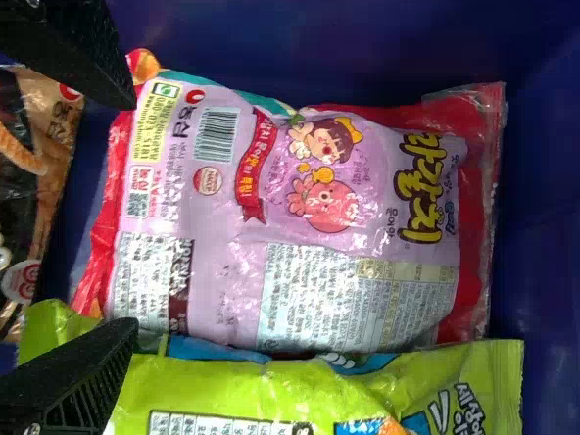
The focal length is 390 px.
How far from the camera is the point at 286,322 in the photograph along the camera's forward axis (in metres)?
0.190

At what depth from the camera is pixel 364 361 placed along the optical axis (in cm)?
19.2

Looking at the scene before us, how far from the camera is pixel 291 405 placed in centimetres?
16.0

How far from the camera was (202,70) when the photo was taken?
237mm

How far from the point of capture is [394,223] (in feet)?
0.634

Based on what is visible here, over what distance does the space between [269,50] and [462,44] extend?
0.338ft

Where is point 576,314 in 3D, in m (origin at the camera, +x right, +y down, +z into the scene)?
(0.127, 0.043, 0.169)

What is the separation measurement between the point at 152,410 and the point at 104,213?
117 mm

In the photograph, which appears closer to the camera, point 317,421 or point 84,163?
point 317,421

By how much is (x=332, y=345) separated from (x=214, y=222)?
0.085m

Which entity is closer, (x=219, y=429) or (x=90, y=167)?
(x=219, y=429)

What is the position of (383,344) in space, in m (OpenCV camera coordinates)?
(0.048, 0.066, 0.199)

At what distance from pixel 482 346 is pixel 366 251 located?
7.1cm

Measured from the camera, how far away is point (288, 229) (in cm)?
18.9

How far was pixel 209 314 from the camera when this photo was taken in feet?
0.621

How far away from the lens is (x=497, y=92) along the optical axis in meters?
0.221

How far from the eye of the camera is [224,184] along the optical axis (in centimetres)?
18.9

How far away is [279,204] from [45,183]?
15.2 centimetres

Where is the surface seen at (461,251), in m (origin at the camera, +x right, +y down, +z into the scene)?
(0.092, 0.018, 0.206)

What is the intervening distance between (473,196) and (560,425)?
115 mm
